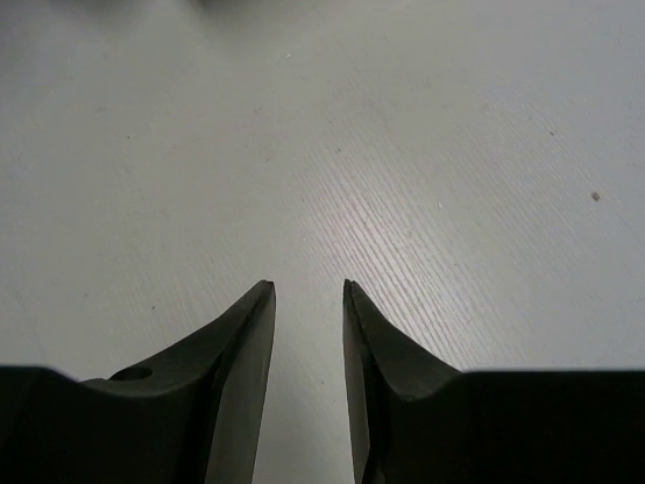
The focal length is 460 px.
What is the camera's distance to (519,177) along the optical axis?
1.075 feet

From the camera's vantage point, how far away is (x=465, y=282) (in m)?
0.311

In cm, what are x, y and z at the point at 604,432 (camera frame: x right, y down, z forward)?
(2.0, 1.3, 3.1)

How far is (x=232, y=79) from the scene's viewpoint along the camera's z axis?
0.355 metres

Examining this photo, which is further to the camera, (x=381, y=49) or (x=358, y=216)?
(x=381, y=49)

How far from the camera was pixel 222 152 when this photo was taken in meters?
0.341

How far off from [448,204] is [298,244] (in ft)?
0.364

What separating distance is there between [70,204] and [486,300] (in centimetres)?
30.5

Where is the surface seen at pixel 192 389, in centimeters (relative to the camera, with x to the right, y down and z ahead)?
(-1.9, 2.2, 6.7)

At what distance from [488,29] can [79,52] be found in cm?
32.8

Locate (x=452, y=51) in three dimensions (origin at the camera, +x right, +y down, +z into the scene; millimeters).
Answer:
(102, -149, 354)

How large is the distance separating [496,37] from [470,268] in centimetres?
18.8

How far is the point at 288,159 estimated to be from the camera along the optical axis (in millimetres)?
337

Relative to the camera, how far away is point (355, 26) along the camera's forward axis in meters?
0.363

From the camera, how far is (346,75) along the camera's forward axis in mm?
353

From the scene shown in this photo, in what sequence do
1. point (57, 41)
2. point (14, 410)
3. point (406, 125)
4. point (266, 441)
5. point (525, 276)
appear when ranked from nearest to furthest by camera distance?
point (14, 410) < point (266, 441) < point (525, 276) < point (406, 125) < point (57, 41)

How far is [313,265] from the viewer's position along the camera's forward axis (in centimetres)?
31.7

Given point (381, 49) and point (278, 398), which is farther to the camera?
point (381, 49)

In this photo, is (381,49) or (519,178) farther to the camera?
(381,49)

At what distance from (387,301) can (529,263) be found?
10.2 cm

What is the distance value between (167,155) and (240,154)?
0.055 metres

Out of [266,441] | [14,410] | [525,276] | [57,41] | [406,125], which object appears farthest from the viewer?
[57,41]

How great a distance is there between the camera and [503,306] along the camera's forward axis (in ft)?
1.004
